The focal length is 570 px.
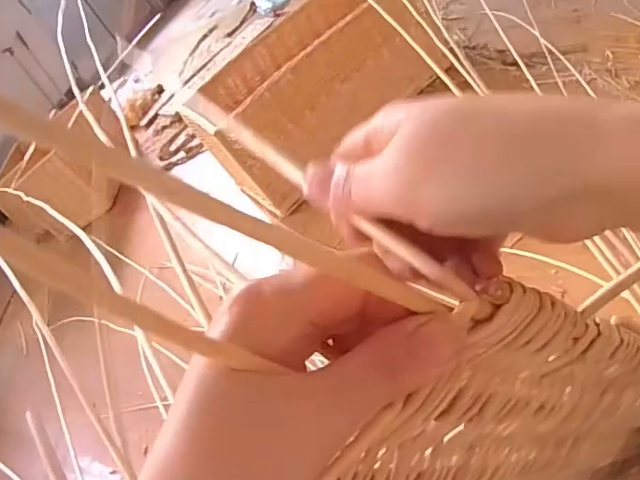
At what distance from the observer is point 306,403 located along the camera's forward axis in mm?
158

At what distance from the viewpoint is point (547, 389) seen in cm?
26.0

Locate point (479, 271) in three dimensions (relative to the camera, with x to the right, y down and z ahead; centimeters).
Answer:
(5.9, 1.1, 20.6)

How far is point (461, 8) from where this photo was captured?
6.926 ft

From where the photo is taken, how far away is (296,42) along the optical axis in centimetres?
187.5

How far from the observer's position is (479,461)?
0.276 meters

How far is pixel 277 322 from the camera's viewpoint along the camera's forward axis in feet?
0.570

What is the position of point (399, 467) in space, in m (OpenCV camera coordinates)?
(0.032, 0.099, 0.233)

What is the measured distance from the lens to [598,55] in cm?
151.0

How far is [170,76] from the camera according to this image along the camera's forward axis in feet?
10.860

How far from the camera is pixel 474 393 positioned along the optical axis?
0.224m
